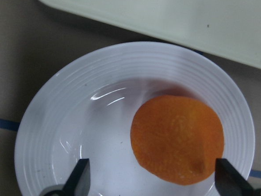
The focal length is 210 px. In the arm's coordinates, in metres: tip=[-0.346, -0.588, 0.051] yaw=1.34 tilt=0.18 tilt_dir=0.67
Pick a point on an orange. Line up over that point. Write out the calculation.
Orange: pixel (178, 138)
Spot straight below the gripper: (150, 163)
Error right in the image ≈ 0.020 m
Error up in the image ≈ 0.021 m
Image right, in the arm's axes = (cos(yaw), sin(yaw)) = (cos(1.34), sin(1.34)) = (0.229, 0.973)
Image up, in the arm's axes = (-sin(yaw), cos(yaw)) = (-0.973, 0.229)
Move = error right × image right + error up × image up = 0.020 × (0.229, 0.973) + 0.021 × (-0.973, 0.229) = (-0.016, 0.024) m
Target = tip + move = (-0.346, -0.588) + (-0.016, 0.024) = (-0.362, -0.564) m
Distance to move = √((-0.016)² + 0.024²) = 0.029 m
Lined up before moving (within 0.02 m)? 0.029 ≥ 0.02, so no
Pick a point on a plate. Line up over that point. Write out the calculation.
Plate: pixel (59, 116)
Spot straight below the gripper: (150, 163)
Error right in the image ≈ -0.073 m
Error up in the image ≈ 0.033 m
Image right, in the arm's axes = (cos(yaw), sin(yaw)) = (cos(1.34), sin(1.34)) = (0.229, 0.973)
Image up, in the arm's axes = (-sin(yaw), cos(yaw)) = (-0.973, 0.229)
Move = error right × image right + error up × image up = -0.073 × (0.229, 0.973) + 0.033 × (-0.973, 0.229) = (-0.049, -0.063) m
Target = tip + move = (-0.346, -0.588) + (-0.049, -0.063) = (-0.395, -0.651) m
Distance to move = √((-0.049)² + (-0.063)²) = 0.080 m
Lined up before moving (within 0.02 m)? 0.080 ≥ 0.02, so no
